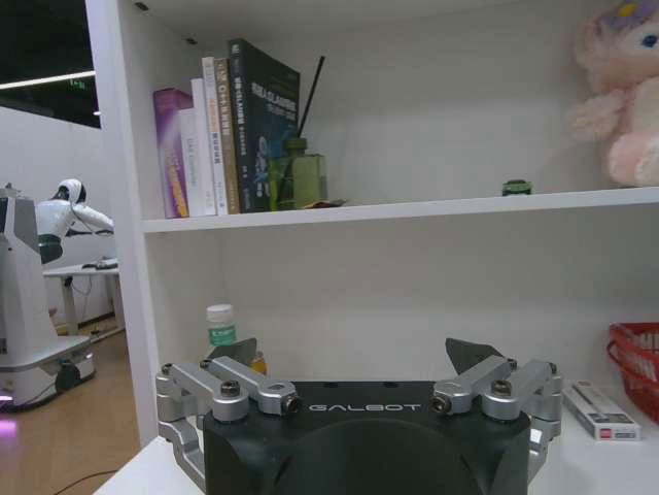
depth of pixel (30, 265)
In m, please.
Roughly 2.43 m
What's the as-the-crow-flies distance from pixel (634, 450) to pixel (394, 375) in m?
Roughly 0.38 m
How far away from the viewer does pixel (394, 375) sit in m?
Roughly 0.79 m
